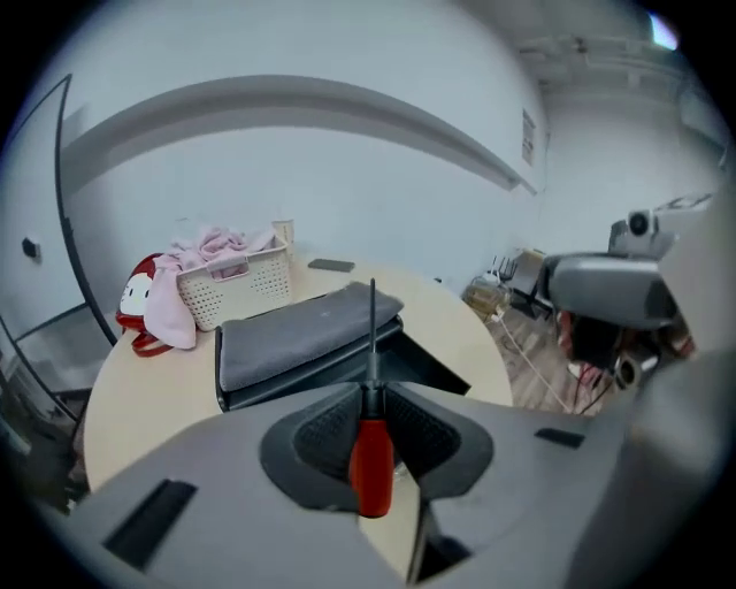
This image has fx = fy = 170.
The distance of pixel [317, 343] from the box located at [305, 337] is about 0.7 inches.
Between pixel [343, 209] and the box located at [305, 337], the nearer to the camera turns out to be the box located at [305, 337].
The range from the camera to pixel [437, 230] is 42.5 inches.
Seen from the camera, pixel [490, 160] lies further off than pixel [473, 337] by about 24.7 inches.
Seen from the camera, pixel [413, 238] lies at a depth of 40.4 inches.
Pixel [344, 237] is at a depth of 32.9 inches.
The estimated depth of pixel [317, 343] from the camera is 7.3 inches.
